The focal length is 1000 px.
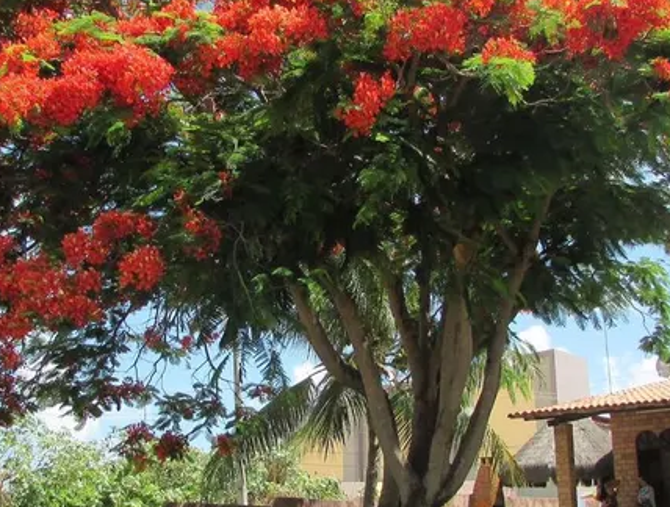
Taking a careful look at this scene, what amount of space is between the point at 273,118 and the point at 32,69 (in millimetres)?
1908

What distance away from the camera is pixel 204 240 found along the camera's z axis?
25.9 ft

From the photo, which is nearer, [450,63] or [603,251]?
[450,63]

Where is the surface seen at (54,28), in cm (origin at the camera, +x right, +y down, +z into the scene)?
(-230, -183, 831)

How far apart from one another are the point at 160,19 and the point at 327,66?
164 cm

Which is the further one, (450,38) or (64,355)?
(64,355)

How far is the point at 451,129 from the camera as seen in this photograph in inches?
355

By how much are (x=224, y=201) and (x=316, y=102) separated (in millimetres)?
1133

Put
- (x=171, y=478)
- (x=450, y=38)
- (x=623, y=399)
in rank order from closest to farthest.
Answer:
(x=450, y=38), (x=623, y=399), (x=171, y=478)

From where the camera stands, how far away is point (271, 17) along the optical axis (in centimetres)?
797

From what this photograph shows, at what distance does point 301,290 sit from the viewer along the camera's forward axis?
34.2 feet

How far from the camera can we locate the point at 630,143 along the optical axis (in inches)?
330

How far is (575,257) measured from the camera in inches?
433

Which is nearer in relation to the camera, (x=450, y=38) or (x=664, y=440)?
(x=450, y=38)

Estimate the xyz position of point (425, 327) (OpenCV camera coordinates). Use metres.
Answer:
(1.03, 0.86, 11.46)

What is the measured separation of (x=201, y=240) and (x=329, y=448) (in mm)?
10764

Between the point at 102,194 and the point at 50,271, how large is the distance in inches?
66.8

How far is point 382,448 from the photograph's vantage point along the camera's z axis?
35.7 feet

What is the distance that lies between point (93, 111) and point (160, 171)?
2.33 feet

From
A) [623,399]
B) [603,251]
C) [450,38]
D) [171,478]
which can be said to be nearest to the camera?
[450,38]

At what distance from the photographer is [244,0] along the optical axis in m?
8.53

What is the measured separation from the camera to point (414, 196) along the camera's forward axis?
922 centimetres

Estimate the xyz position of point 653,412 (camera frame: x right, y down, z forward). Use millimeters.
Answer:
(6219, 3104, 19341)
